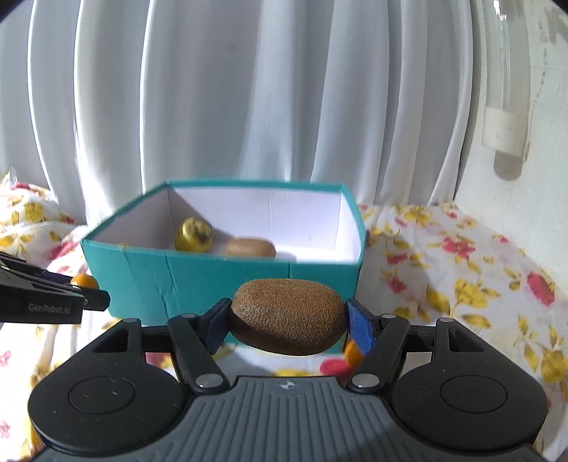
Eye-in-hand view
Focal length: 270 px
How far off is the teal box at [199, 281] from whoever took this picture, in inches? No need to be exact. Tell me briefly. From the lens, the teal box at [199, 281] is about 8 in away.
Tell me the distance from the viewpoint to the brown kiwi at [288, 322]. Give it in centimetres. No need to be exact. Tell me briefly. The distance from the camera to the brown kiwi at [288, 322] is 11 cm.
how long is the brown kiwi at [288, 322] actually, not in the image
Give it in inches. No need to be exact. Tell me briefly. The longest side of the brown kiwi at [288, 322] is approximately 2 in.
